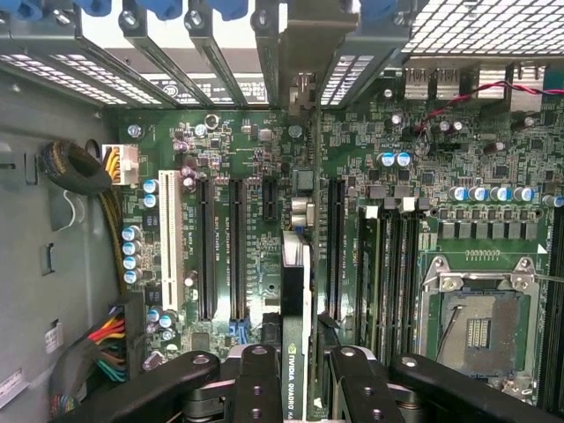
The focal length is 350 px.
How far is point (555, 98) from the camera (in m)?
0.210
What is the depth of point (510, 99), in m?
0.183
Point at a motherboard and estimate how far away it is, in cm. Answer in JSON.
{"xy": [426, 220], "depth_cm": 21.9}
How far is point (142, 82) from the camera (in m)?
0.159
